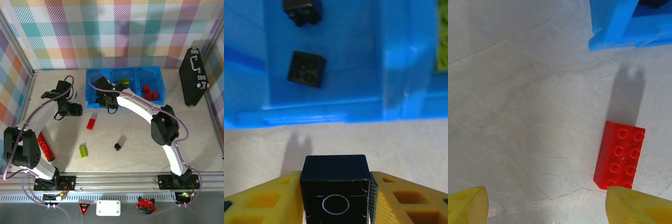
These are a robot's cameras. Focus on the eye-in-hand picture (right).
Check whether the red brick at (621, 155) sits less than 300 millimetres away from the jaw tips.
yep
